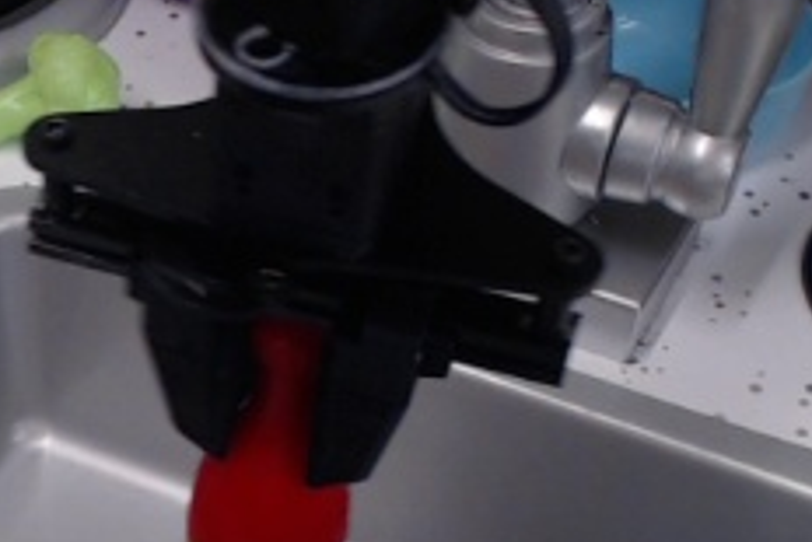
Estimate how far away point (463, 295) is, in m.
0.38
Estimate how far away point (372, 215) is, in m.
0.35
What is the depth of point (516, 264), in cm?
35.7
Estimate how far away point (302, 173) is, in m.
0.35
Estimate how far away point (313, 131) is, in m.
0.34
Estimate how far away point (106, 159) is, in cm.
37.2
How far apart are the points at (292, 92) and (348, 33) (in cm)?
1.3
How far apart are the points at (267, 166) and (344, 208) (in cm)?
1.4
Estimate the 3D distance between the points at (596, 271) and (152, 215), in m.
0.08
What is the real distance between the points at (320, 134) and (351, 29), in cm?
2.7
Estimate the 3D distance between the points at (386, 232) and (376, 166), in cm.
2.3
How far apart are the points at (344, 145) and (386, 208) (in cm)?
2.8
